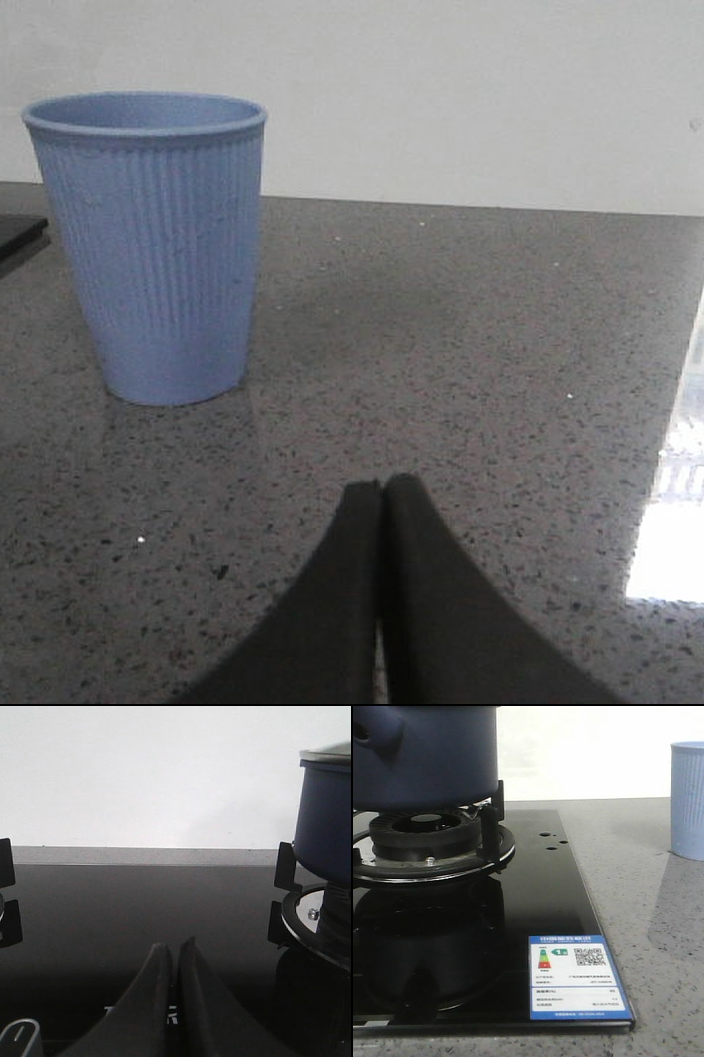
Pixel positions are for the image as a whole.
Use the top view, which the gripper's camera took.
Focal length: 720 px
Input: Depth estimate for the light blue ribbed cup at (x=148, y=242), please. Use m.
Output: 0.245 m.
Input: For this image, is the spot at (x=164, y=462) less than 0.6 m away from the camera?
Output: Yes.
Input: Ranking the spot at (x=44, y=173) and the spot at (x=610, y=656) by distance from the camera, which comes out farther?
Output: The spot at (x=44, y=173).
Input: The spot at (x=200, y=369) is how far from the camera in m?
Output: 0.280 m.
